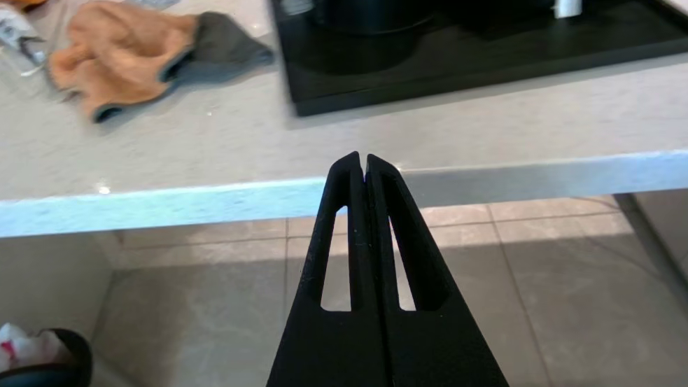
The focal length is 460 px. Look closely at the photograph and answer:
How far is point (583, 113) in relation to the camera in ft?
1.149

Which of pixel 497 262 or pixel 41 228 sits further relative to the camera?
pixel 497 262

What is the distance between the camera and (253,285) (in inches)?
48.26

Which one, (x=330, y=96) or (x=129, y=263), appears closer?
(x=330, y=96)

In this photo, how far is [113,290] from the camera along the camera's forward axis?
1.231 m

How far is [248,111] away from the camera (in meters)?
0.373

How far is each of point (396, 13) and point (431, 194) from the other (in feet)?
0.630

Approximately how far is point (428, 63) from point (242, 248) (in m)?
1.007

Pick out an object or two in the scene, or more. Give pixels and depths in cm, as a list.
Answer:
- black tray (645, 33): 40.6 cm
- bench (156, 147): 34.9 cm

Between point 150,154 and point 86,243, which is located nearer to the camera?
point 150,154

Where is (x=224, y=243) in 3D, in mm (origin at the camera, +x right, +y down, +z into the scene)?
(-350, 145, 1317)

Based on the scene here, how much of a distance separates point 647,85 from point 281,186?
0.969 ft

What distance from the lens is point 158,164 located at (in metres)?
0.337

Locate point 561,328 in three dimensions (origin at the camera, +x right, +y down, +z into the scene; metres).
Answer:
(0.518, 0.323, 1.109)

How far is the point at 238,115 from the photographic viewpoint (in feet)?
1.211

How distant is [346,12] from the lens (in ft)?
1.411

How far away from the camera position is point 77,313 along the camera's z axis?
107.2 centimetres

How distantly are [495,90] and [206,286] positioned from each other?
1046mm
